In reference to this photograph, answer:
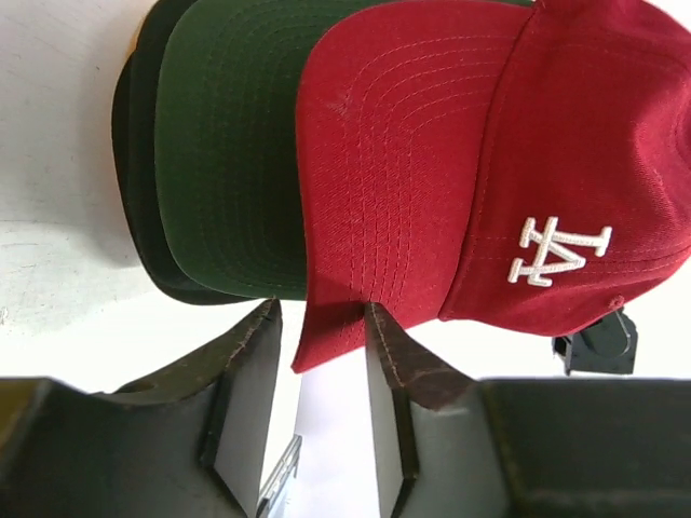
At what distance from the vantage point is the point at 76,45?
18.5 cm

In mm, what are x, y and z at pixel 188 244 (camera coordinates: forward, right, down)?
(180, -63, -8)

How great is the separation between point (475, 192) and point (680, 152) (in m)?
0.074

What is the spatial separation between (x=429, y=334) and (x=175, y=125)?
712mm

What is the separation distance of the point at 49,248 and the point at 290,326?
0.478 metres

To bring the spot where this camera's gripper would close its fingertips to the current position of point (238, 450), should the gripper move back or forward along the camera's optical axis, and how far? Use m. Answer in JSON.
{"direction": "back", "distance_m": 0.060}

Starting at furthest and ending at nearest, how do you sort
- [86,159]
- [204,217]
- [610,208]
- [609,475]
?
[86,159]
[204,217]
[610,208]
[609,475]

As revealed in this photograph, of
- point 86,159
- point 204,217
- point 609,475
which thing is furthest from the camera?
point 86,159

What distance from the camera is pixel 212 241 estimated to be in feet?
0.584

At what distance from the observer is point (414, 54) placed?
0.128 meters

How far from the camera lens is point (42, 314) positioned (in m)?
0.192

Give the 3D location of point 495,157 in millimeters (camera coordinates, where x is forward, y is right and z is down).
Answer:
(150, 56, -38)

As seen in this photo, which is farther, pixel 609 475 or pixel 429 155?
pixel 429 155

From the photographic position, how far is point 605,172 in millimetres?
146

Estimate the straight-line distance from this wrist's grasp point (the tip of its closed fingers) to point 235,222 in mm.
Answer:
55

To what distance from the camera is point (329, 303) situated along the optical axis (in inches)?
5.41

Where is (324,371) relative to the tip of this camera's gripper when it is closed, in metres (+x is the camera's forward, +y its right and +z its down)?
(0.686, -0.020, 0.197)

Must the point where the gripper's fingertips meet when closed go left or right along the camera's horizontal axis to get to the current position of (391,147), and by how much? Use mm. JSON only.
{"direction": "right", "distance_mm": 22}

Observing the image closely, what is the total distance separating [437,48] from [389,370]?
0.333 feet

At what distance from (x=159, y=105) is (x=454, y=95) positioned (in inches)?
4.29

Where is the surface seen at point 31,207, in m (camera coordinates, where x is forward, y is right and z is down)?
(0.177, -0.129, -0.023)

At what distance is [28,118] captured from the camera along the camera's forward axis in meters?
0.169

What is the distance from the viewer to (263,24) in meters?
0.160

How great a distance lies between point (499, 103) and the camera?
0.471 ft

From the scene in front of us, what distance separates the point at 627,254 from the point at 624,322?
0.964 feet

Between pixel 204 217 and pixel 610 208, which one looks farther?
pixel 204 217
